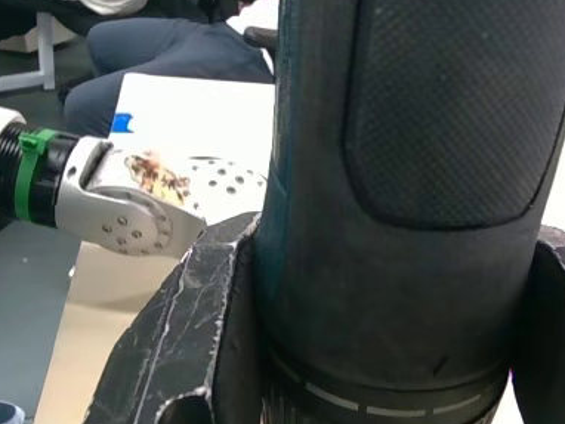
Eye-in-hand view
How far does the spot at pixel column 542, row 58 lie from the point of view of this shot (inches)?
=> approximately 2.2 inches
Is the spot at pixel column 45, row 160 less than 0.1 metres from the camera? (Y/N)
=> N
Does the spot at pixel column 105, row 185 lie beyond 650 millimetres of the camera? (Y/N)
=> N
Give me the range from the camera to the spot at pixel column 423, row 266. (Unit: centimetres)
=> approximately 6.3 centimetres
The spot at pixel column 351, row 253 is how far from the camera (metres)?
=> approximately 0.063 metres
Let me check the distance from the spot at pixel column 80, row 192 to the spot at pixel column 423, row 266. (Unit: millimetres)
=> approximately 288 millimetres
